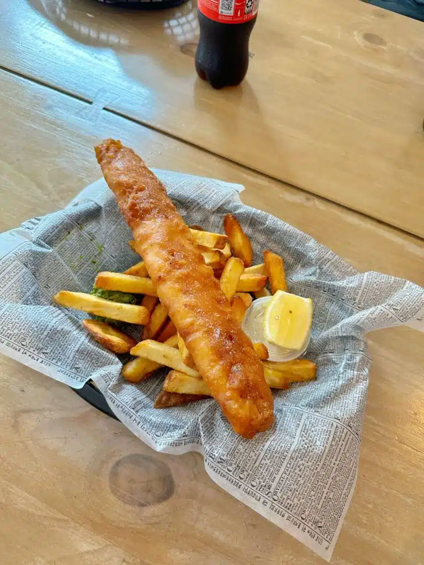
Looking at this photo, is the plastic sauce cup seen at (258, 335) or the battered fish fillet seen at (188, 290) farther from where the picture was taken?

the plastic sauce cup

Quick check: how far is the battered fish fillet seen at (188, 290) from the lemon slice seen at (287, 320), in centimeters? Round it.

8 cm

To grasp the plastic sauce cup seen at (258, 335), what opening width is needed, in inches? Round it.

2 in

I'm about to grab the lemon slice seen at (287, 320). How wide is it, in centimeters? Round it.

3 cm

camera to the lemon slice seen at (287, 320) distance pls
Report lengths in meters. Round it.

0.47 m

